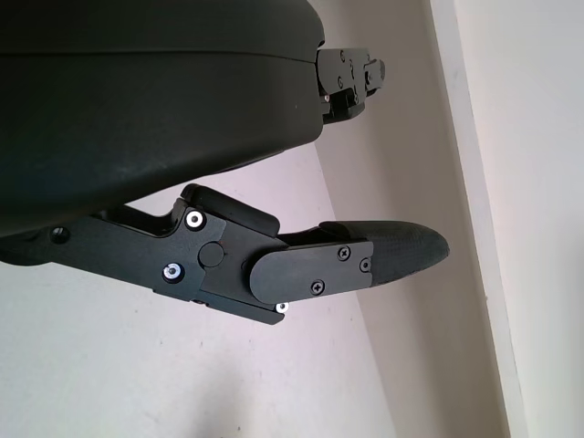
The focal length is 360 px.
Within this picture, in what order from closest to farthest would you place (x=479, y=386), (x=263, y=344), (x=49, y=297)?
(x=49, y=297) → (x=263, y=344) → (x=479, y=386)

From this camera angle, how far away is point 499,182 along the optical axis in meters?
0.428

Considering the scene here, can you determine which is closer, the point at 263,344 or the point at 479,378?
the point at 263,344

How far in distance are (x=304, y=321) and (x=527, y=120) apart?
13.47 inches

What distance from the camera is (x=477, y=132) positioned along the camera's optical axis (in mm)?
410

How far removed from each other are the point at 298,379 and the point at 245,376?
8.1 centimetres

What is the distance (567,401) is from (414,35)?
551 mm

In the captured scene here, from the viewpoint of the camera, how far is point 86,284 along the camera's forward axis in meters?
0.173

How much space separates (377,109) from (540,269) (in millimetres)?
295

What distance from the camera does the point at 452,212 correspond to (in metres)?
0.442

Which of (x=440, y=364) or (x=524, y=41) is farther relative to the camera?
(x=440, y=364)

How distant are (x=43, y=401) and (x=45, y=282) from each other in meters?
0.049

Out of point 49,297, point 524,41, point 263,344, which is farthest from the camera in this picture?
point 524,41

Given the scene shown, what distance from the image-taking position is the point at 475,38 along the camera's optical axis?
39.0 centimetres

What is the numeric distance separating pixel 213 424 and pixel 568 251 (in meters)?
0.467

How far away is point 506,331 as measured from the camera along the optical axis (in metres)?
0.458

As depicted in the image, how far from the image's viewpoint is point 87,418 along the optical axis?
0.160 m

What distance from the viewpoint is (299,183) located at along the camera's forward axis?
42.6 centimetres

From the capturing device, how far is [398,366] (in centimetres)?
53.4

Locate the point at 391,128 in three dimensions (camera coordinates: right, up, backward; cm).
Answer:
(12.6, 10.9, -44.7)

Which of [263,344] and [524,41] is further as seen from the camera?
[524,41]

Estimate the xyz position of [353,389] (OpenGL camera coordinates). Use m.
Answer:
(0.074, -0.206, -0.423)

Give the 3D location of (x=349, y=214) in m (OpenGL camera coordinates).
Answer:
(0.082, 0.001, -0.500)
